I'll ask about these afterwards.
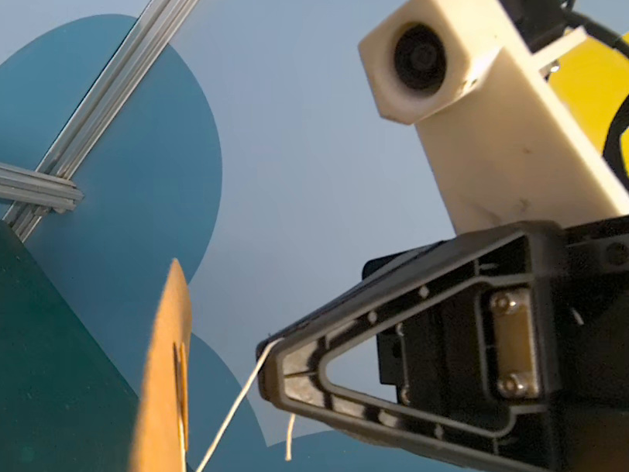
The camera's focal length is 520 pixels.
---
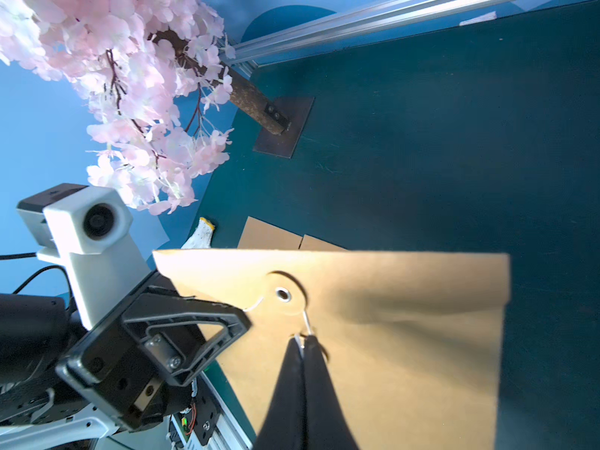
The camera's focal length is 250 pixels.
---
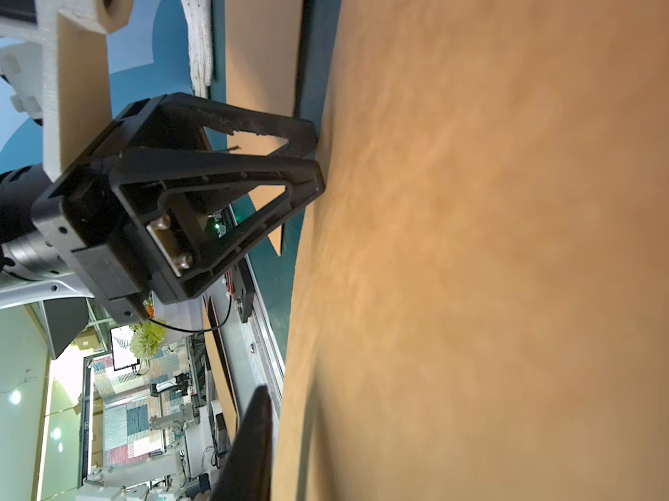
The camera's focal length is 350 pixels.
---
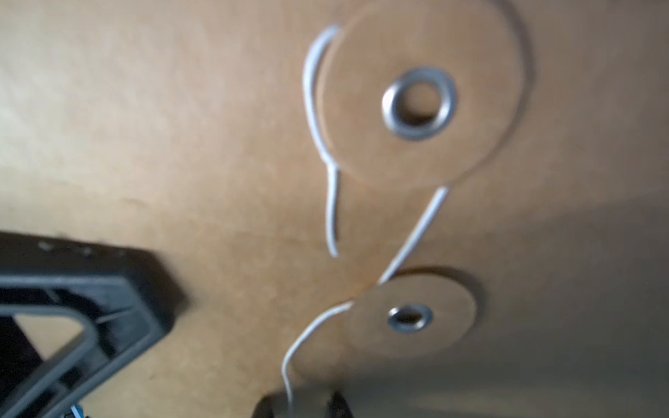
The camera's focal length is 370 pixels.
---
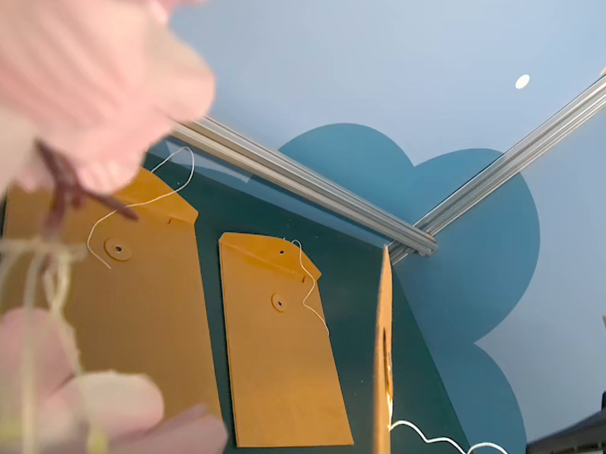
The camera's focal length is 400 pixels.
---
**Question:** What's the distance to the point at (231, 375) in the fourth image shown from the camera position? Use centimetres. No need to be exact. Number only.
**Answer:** 8

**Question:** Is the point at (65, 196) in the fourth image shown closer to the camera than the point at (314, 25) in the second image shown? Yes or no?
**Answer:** Yes.

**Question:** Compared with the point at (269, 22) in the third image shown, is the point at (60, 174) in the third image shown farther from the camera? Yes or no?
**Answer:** No.

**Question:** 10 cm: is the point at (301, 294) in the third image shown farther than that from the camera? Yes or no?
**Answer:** Yes.

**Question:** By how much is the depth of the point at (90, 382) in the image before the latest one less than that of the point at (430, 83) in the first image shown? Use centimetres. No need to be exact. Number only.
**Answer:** 13

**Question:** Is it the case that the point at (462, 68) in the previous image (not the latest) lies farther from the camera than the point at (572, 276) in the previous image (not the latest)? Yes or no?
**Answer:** No.

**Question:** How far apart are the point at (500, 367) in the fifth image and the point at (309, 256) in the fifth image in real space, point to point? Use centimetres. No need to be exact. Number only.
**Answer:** 42

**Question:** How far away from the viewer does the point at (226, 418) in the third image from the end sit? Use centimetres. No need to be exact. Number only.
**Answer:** 70

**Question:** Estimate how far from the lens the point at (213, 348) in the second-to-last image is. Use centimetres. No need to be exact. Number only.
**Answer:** 7

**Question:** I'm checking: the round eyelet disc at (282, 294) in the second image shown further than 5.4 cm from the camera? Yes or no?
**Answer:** Yes.

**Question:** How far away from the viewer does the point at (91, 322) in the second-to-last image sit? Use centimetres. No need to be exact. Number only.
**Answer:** 6

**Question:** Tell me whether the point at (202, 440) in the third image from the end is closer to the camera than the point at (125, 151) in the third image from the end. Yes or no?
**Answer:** No.

